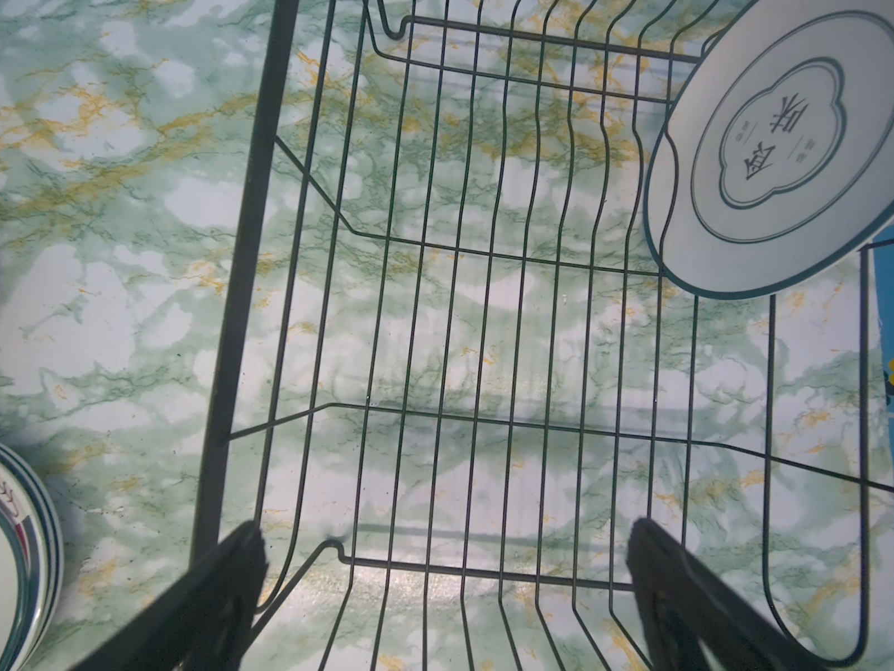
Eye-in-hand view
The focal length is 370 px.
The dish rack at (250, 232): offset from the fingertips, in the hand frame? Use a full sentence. Your fingertips get to the dish rack at (250, 232) if you move the hand 0.074 m left, 0.054 m up and 0.084 m forward.
